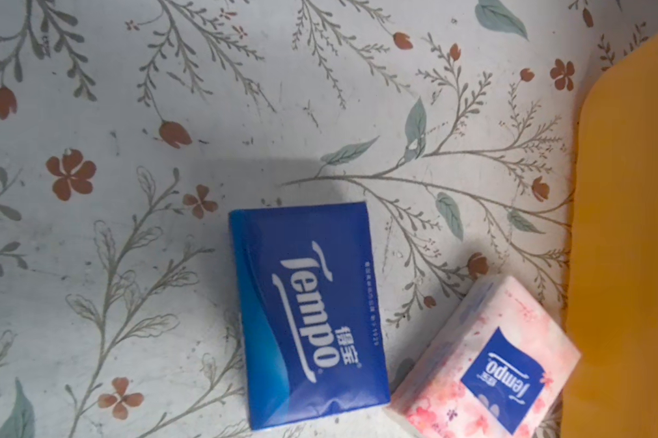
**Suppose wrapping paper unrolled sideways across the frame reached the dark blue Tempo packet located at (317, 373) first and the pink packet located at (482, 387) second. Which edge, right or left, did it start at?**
Left

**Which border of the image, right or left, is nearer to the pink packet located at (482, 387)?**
Right

